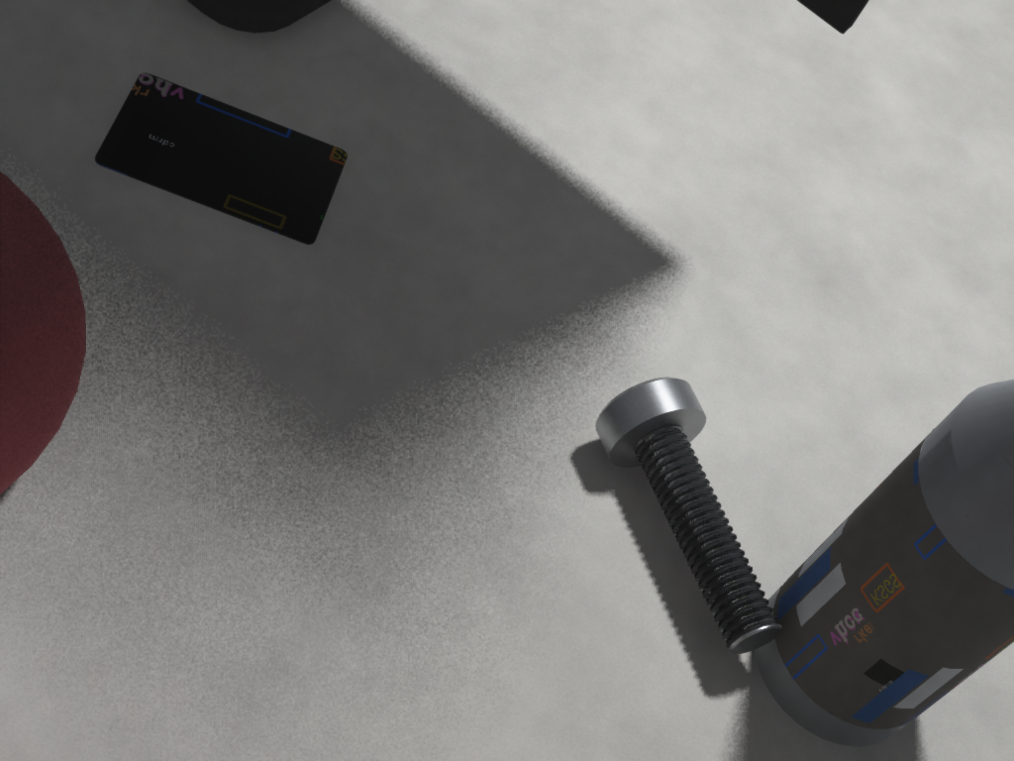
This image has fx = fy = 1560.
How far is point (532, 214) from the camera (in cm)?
63.5
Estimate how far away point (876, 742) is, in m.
0.539
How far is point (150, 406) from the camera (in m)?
0.521
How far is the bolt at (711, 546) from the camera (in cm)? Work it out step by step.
Physical size ≈ 10.0 cm
Opposite edges: (632, 386), (761, 645)
Apparent size = √((761 - 632)² + (645 - 386)²) = 289 px
Depth = focal length · physical size / apparent size = 1560 · 10.0 / 289 = 54.0 cm
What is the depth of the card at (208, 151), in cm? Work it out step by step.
Physical size ≈ 8.6 cm
Opposite edges: (117, 116), (330, 198)
Apparent size = √((330 - 117)² + (198 - 116)²) = 228 px
Depth = focal length · physical size / apparent size = 1560 · 8.6 / 228 = 58.8 cm
